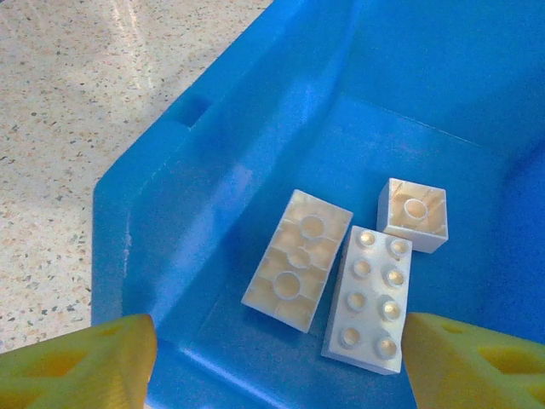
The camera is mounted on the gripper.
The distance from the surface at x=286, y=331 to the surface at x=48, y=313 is 12.0 centimetres.
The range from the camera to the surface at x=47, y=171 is 20.8 centimetres.
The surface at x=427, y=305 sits 17.5 centimetres from the camera.
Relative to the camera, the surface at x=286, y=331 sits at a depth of 16.6 centimetres.
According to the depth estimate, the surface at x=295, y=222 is 17.1 centimetres from the camera.
